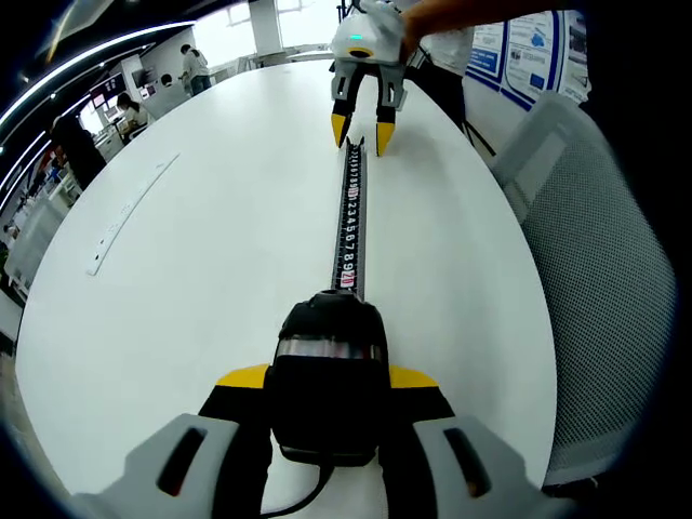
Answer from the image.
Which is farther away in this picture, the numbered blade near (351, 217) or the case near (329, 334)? numbered blade
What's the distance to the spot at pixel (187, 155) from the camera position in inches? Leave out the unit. 13.5
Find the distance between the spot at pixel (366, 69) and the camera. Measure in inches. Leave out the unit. 8.5
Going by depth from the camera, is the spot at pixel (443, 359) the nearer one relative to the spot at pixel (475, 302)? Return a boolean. true
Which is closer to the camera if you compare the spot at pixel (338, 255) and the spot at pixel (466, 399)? spot at pixel (466, 399)
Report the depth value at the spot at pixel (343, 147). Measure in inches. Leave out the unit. 11.6
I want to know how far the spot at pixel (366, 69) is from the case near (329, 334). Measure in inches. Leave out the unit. 12.5
